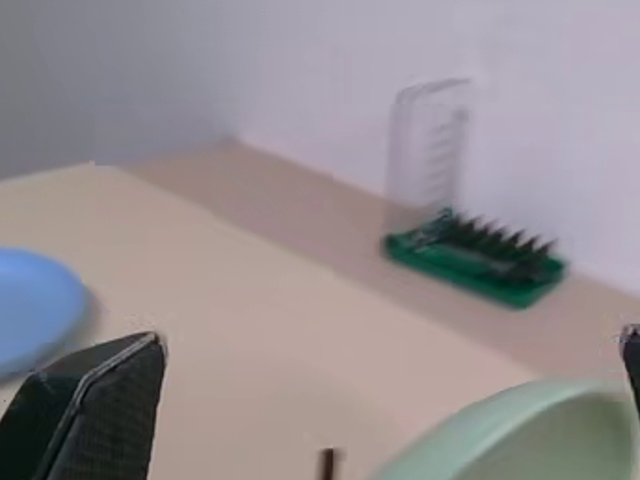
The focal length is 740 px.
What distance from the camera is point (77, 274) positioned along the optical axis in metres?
0.628

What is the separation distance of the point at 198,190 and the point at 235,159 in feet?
0.356

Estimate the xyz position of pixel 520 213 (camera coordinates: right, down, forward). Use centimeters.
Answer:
(20.0, -2.6, 74.1)

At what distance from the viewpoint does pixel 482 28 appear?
0.717 meters

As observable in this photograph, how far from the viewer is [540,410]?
0.158m

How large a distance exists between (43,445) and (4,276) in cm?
57.3

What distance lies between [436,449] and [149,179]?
746mm

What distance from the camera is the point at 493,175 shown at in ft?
2.458

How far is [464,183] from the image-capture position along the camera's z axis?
775 millimetres

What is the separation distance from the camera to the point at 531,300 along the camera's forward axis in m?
0.636

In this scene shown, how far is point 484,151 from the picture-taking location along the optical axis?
0.750 metres

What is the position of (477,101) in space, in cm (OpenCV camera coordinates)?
(15.5, -13.6, 74.1)

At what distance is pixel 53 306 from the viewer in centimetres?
55.7

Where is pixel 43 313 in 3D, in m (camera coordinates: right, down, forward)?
(-0.208, 0.056, 0.550)

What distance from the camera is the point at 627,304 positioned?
64.4cm
